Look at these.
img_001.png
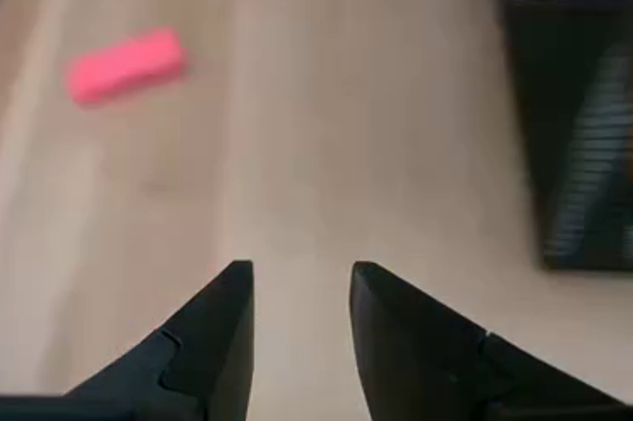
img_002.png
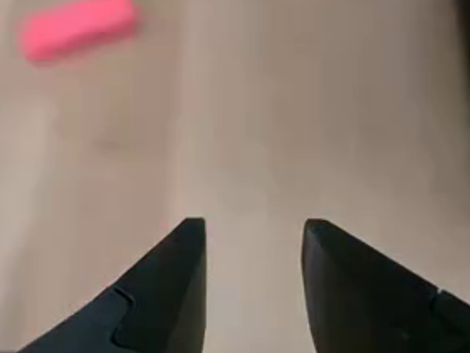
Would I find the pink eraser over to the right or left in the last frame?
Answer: Left
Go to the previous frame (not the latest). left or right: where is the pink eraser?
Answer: Left
